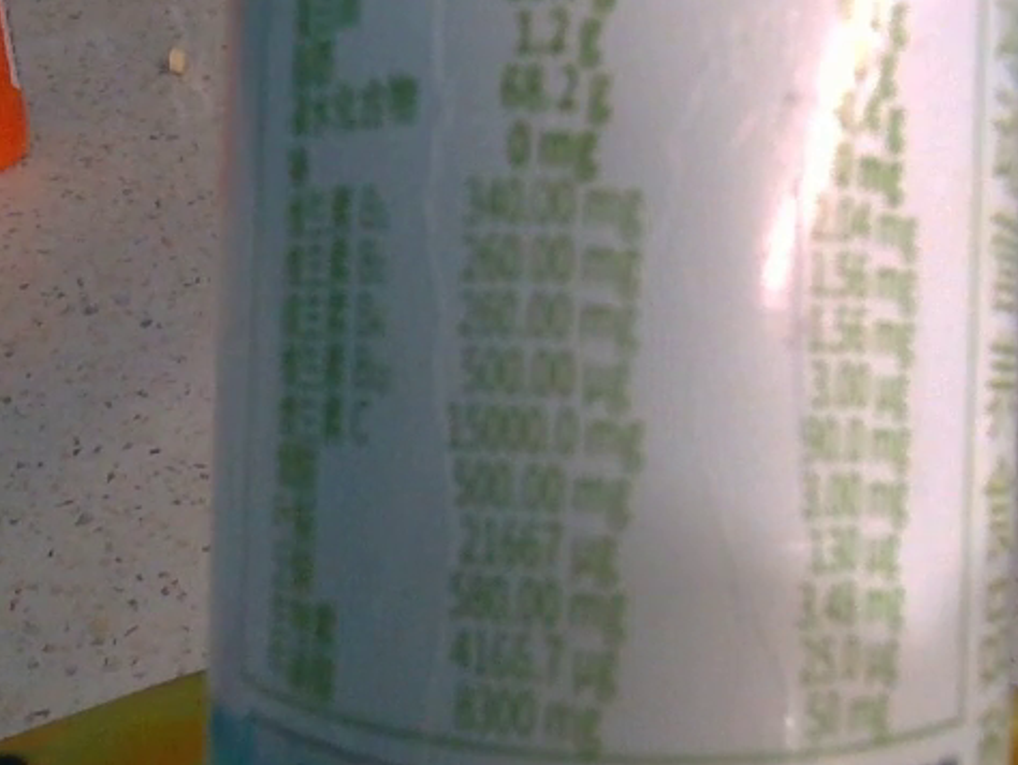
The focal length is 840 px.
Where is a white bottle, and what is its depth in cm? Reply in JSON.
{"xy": [623, 351], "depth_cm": 4.3}
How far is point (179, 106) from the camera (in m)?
0.368
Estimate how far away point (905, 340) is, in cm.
4.6
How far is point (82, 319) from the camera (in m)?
0.268
